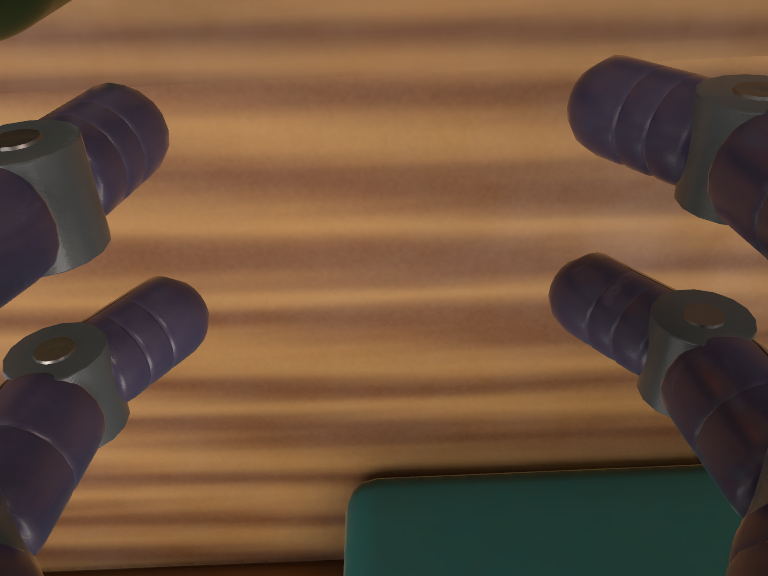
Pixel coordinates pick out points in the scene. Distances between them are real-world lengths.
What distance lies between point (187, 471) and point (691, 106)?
1.297ft

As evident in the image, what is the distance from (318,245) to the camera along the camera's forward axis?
0.355m

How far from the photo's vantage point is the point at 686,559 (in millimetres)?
378

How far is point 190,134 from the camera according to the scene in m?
0.322

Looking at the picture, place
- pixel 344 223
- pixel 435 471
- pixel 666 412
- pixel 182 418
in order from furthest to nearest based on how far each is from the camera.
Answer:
pixel 435 471, pixel 182 418, pixel 344 223, pixel 666 412

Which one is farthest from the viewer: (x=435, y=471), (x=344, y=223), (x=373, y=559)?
(x=435, y=471)

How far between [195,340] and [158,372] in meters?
0.011

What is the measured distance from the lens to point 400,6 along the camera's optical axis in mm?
293

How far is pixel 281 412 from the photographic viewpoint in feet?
1.369

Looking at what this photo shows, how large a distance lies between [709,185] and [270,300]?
28.3 cm

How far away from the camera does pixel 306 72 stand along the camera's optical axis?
30.7cm

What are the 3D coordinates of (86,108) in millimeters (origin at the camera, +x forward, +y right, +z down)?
(124, -52, -31)

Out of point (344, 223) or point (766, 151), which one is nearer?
point (766, 151)

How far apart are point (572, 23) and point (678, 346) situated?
20.4 centimetres

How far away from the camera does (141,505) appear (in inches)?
18.13

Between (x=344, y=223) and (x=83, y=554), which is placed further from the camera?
(x=83, y=554)

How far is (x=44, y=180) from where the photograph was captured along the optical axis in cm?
10.7

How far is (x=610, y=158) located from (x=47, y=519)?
0.118 m

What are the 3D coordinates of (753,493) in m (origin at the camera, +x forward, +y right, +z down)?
(0.114, 0.059, 0.033)

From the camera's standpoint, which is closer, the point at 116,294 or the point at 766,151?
the point at 766,151

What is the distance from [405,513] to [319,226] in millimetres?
176

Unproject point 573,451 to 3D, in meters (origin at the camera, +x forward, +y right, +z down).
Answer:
(0.439, 0.116, 0.100)

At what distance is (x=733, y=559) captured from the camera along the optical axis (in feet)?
0.338
